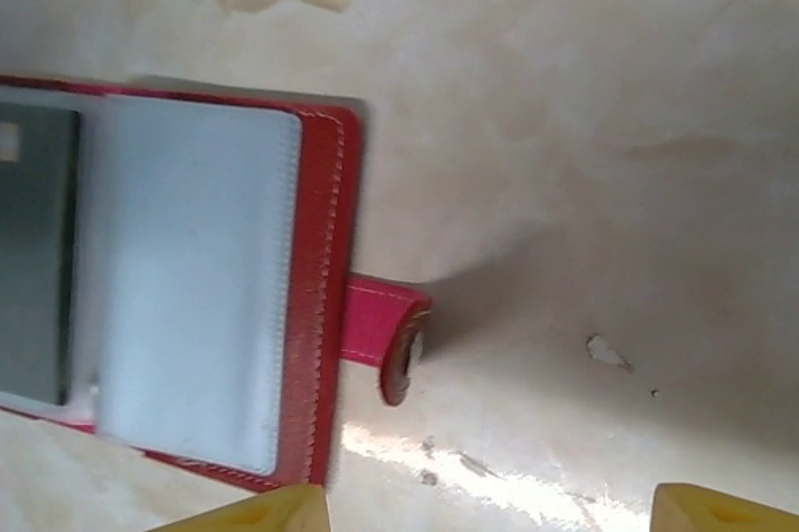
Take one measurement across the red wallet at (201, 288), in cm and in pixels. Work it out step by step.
True size: about 10.5 cm
Edges: (195, 469), (209, 86)
Size in pixels = sqrt((209 - 195)^2 + (469 - 86)^2) = 383 px
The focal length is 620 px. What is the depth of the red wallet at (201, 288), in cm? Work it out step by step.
Depth = focal length * true size / size in pixels = 620 * 10.5 / 383 = 17.0 cm
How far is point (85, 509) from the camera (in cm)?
19.5
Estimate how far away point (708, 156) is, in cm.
13.0
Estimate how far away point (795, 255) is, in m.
0.126
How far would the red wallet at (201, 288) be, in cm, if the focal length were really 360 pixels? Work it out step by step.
Depth = focal length * true size / size in pixels = 360 * 10.5 / 383 = 9.9 cm
